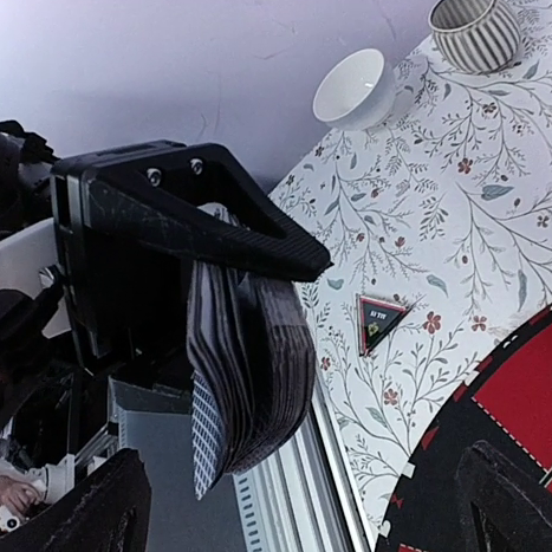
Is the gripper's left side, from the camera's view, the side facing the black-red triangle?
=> No.
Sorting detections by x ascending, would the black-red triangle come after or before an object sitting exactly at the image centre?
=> After.
